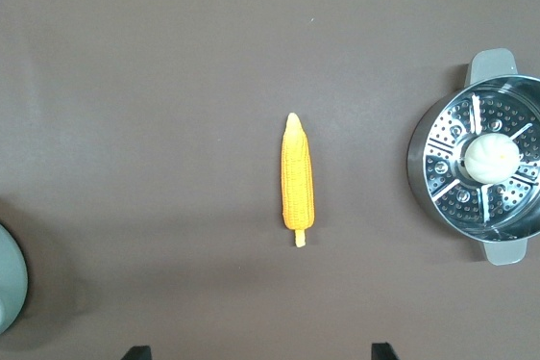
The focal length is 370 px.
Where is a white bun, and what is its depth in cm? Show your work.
Pixel: (487, 157)
Edges: (475, 139), (507, 177)
Size in pixels = sqrt((507 - 475)^2 + (177 - 139)^2) = 50 px
Real size: about 7.5 cm
Distance = focal length * real size / size in pixels = 370 * 7.5 / 50 = 55.5 cm
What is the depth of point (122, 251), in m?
0.629
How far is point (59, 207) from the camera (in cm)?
61.9
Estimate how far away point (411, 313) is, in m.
0.634
